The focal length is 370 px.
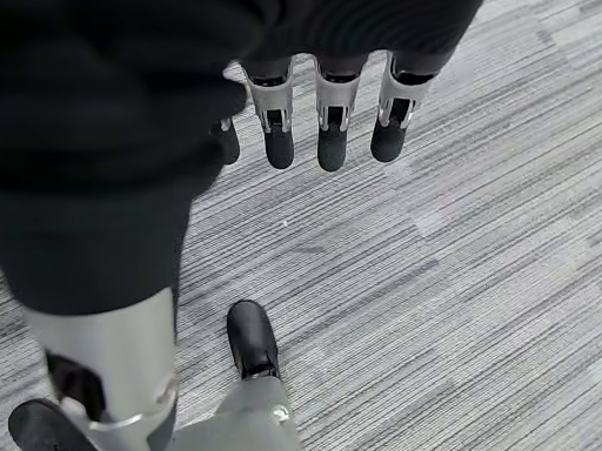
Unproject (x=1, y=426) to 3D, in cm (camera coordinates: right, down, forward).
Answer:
(-40.1, 27.1, 48.7)

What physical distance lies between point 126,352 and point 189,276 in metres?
0.530

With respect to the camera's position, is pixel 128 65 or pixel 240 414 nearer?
pixel 128 65

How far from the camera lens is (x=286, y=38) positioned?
72 millimetres

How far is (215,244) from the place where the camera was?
1.938ft

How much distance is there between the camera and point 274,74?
0.113 m

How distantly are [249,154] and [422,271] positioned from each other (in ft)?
1.150

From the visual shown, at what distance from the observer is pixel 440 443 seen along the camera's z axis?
550 mm

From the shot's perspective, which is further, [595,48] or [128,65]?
[595,48]

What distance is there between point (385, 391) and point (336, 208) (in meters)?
0.302

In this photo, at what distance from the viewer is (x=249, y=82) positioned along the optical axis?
12.0cm

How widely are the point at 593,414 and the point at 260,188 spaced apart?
0.654m

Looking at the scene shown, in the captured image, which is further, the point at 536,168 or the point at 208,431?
the point at 536,168

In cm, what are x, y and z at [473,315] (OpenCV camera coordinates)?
(28.2, 14.7, 60.0)

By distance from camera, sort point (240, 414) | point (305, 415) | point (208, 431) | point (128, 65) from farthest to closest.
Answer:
point (305, 415)
point (240, 414)
point (208, 431)
point (128, 65)

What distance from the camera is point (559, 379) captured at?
1.927ft

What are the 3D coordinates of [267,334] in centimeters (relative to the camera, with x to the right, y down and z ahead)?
(-5.0, 16.1, 54.0)

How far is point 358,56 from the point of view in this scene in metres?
0.082

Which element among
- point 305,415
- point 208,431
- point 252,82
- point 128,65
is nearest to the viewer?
point 128,65

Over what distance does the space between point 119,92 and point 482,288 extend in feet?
2.175

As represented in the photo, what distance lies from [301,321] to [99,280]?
53.5 centimetres

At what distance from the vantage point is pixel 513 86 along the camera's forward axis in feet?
2.395

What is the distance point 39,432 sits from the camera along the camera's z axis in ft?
1.453
